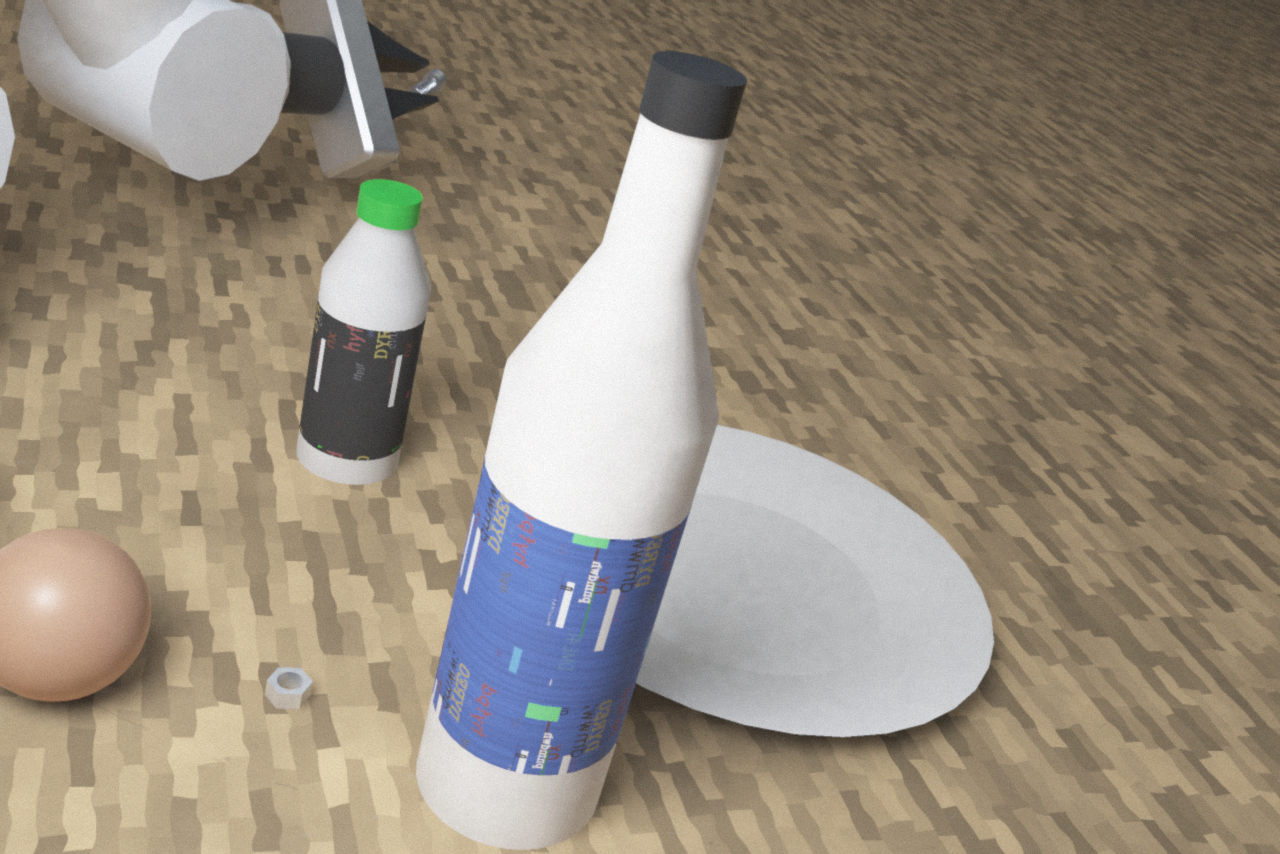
In the depth comparison of the spot at pixel (510, 606) and the plate at pixel (813, 601), the closer one is the spot at pixel (510, 606).
Between the ball at pixel (68, 614) and the spot at pixel (193, 184), the more distant from the lens is the spot at pixel (193, 184).
Relative to the camera, the bottle at pixel (584, 493) sits at a depth of 45.6 centimeters.
Between the spot at pixel (1250, 0) and the spot at pixel (541, 701), the object deeper in the scene is the spot at pixel (1250, 0).
